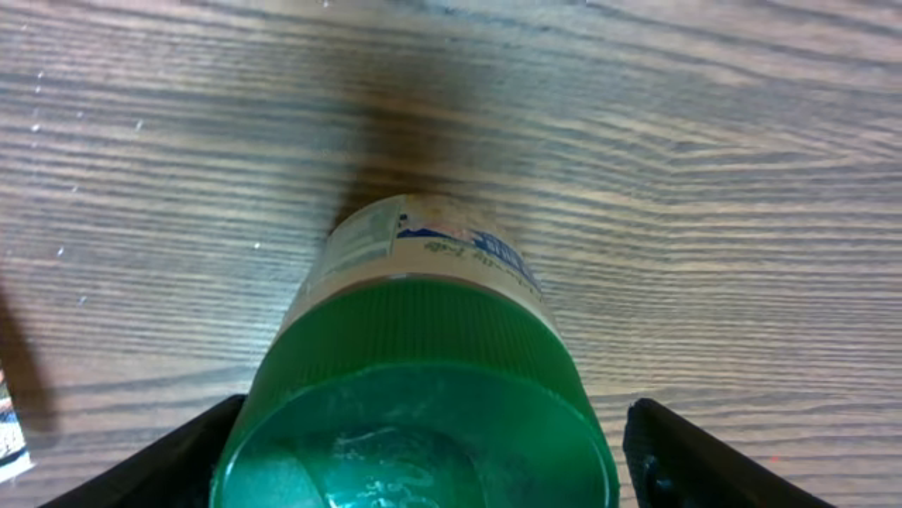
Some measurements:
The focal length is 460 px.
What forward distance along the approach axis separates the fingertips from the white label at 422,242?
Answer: ~0.015 meters.
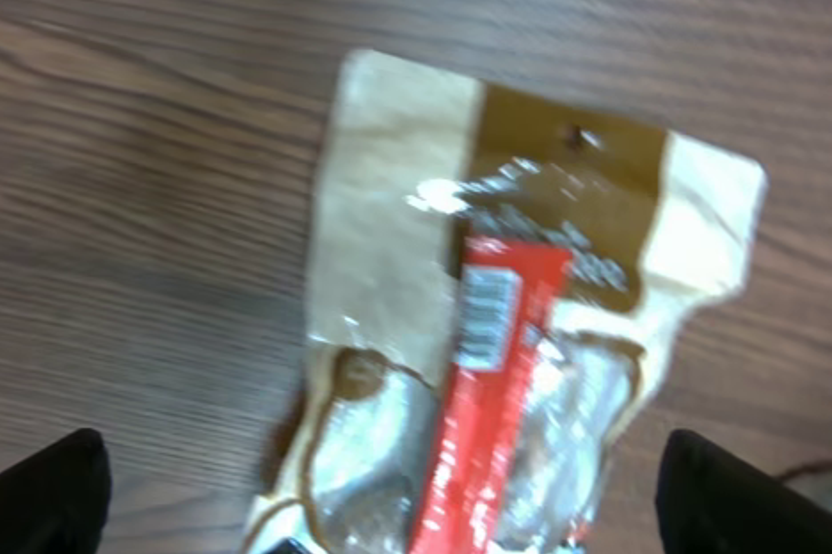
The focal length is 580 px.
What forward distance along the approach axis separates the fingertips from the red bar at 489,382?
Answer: ~0.078 meters.
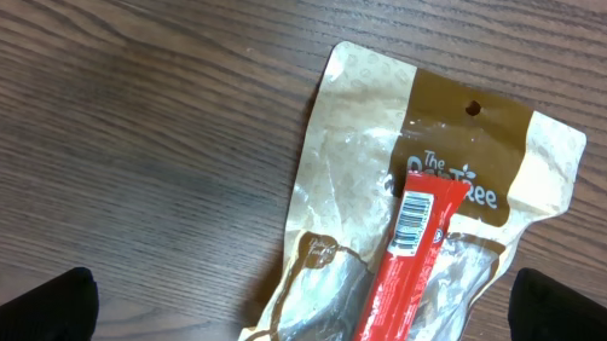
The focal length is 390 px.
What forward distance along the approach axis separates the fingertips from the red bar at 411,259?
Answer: ~0.080 meters.
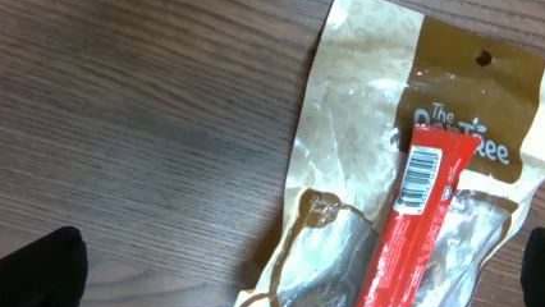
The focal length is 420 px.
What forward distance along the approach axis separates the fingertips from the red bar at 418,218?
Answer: ~0.083 meters.
